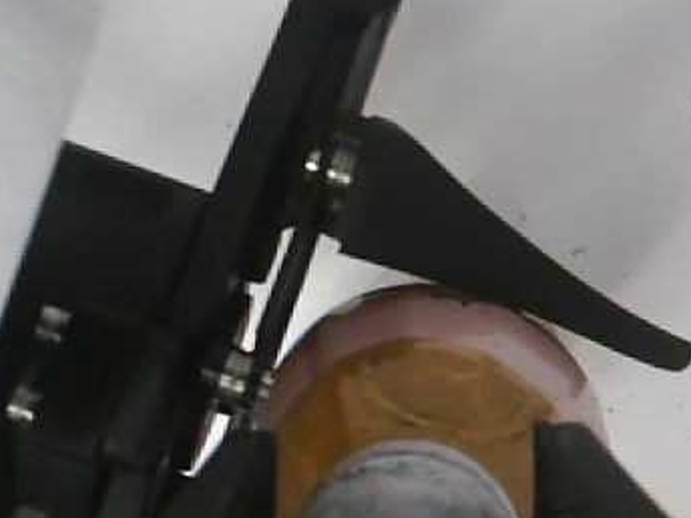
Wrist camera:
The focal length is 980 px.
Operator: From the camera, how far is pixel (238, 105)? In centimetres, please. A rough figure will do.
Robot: Approx. 33 centimetres
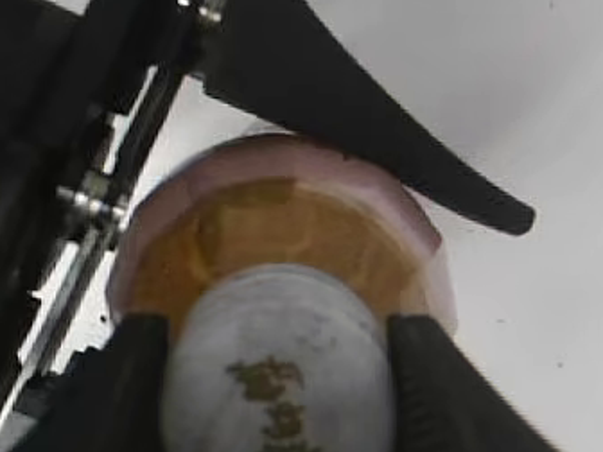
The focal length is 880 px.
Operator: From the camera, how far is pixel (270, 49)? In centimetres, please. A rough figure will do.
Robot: Approx. 15 centimetres
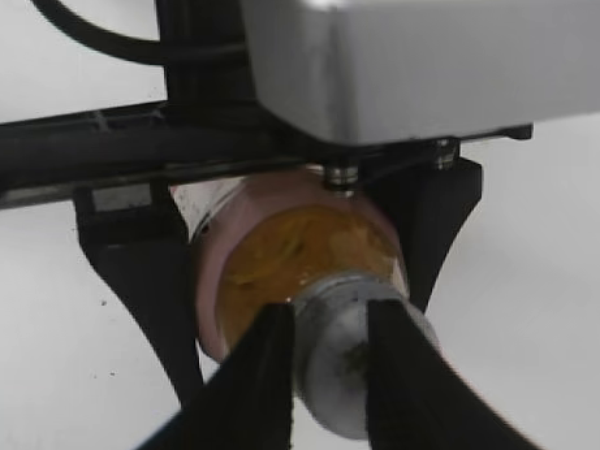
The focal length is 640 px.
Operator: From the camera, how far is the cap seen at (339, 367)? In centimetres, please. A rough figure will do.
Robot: Approx. 11 centimetres
